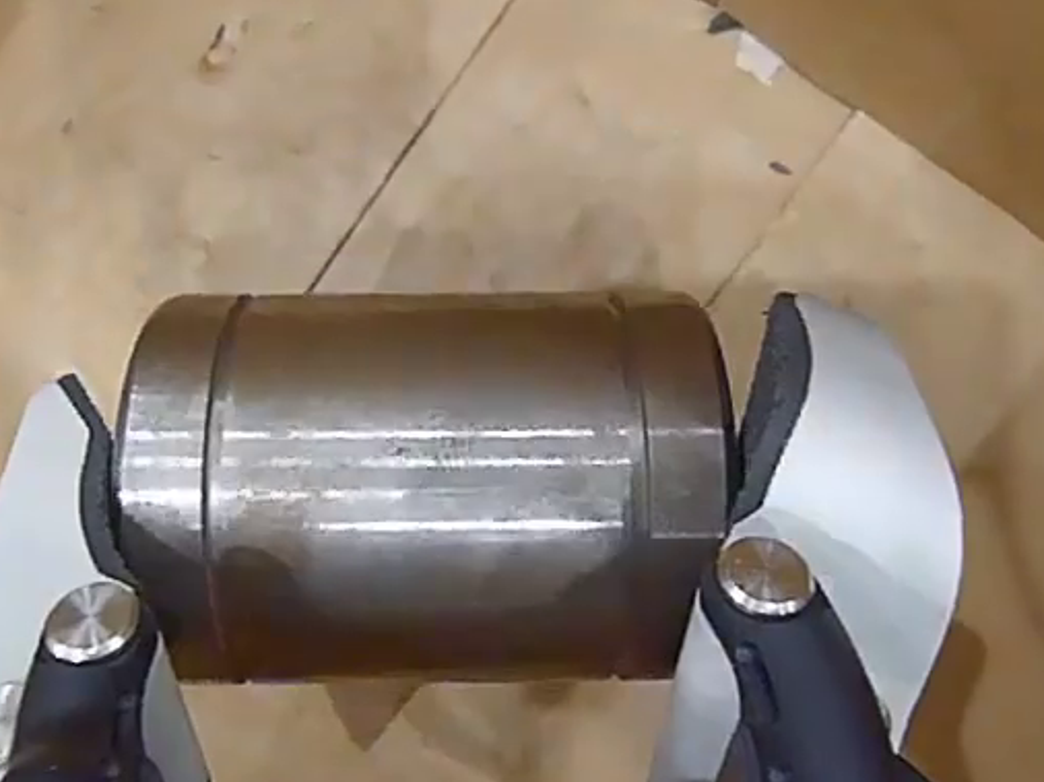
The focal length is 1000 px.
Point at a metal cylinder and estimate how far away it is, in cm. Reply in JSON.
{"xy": [343, 483], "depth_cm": 10.6}
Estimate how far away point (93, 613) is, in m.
0.09
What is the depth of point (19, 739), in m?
0.08
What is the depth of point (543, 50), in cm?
18.1
